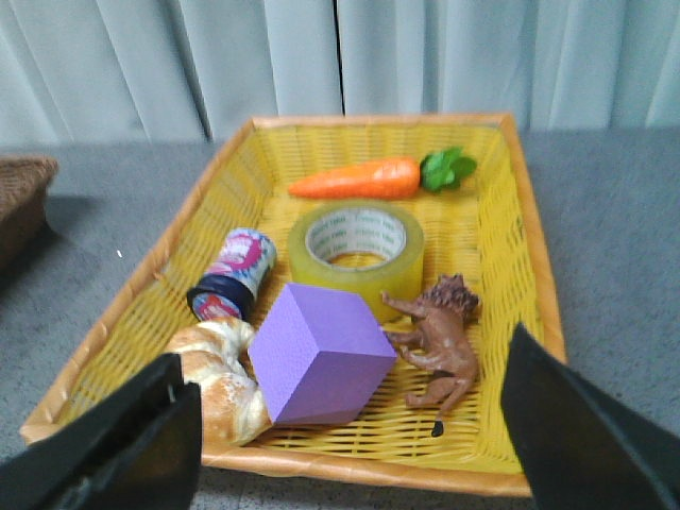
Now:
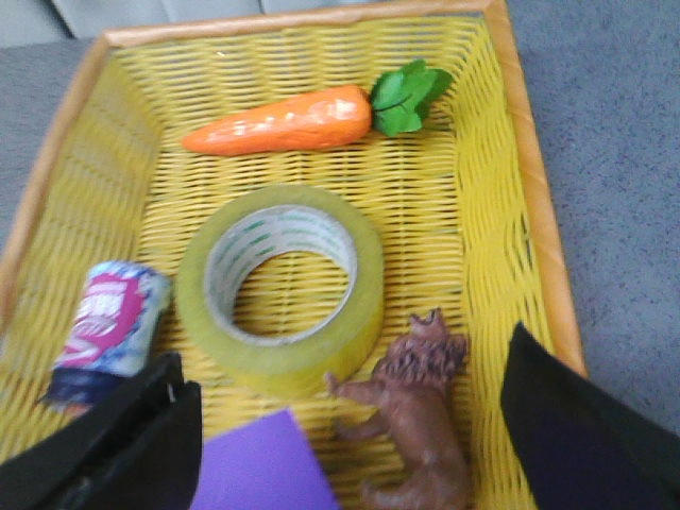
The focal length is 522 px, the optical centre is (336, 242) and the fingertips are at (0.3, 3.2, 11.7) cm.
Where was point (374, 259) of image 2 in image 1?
[417, 238]
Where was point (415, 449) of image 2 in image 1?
[440, 336]
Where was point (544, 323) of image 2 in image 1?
[530, 266]
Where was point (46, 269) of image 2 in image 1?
[196, 235]
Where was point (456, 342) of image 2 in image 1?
[471, 293]
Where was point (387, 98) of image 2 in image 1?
[431, 167]
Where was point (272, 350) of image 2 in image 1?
[348, 273]
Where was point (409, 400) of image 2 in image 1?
[437, 311]
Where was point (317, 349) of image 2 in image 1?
[378, 274]
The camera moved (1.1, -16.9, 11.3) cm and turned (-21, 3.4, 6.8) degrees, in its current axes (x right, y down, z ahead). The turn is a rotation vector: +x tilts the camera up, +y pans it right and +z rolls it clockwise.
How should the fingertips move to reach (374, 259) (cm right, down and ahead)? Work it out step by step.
Same point in image 1: (417, 238)
Lens distortion: small
Without the rotation = (417, 238) rotated by (21, -3.4, -6.8) degrees = (377, 30)
Disparity in y = 30 - 259 = -229 px
Pixels from centre = 30 - 242 = -212 px
Depth = (focal length * move down - pixels from centre * move ahead) / disparity = (522 * (-16.9) - (-212) * 11.3) / (-229) = (-8821.8 - (-2395.6)) / (-229) = -6426.2 / (-229) = 28.1 cm
Right of the camera = (x - centre x) * depth / focal length = (374 - 336) * 28.1 / 522 = 2.0 cm
Down from the camera = (y - centre y) * depth / focal length = (259 - 242) * 28.1 / 522 = 0.9 cm
Offset = (right, down, depth) - fingertips = (2.0, 0.9, 28.1) - (0.3, 3.2, 11.7) = (1.7, -2.3, 16.4) cm
Between the fingers? no
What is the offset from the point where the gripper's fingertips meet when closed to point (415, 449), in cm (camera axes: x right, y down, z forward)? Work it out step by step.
Same point in image 1: (440, 336)
Lens distortion: small
Without the rotation = (440, 336) rotated by (21, -3.4, -6.8) degrees = (407, 132)
Disparity in y = 132 - 449 = -317 px
Pixels from centre = 132 - 242 = -110 px
Depth = (focal length * move down - pixels from centre * move ahead) / disparity = (522 * (-16.9) - (-110) * 11.3) / (-317) = (-8821.8 - (-1243)) / (-317) = -7578.8 / (-317) = 23.9 cm
Right of the camera = (x - centre x) * depth / focal length = (415 - 336) * 23.9 / 522 = 3.6 cm
Down from the camera = (y - centre y) * depth / focal length = (449 - 242) * 23.9 / 522 = 9.5 cm
Offset = (right, down, depth) - fingertips = (3.6, 9.5, 23.9) - (0.3, 3.2, 11.7) = (3.3, 6.3, 12.2) cm
Between the fingers? no
